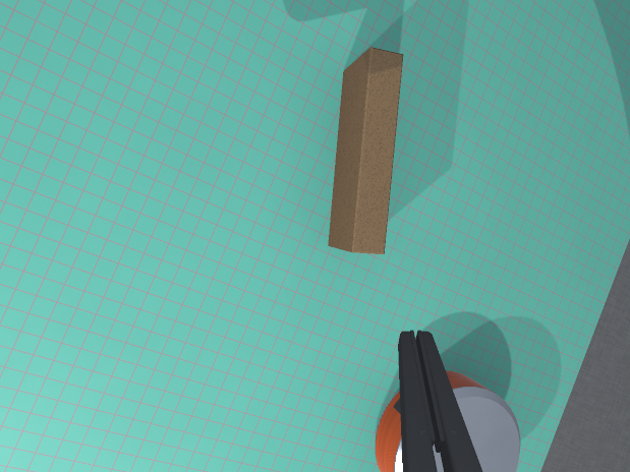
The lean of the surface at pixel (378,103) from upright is 90 deg.
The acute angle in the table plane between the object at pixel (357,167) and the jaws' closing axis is 86 deg.
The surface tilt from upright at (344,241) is 0 deg.
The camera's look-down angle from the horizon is 74 deg.
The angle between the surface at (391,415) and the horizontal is 90 deg.
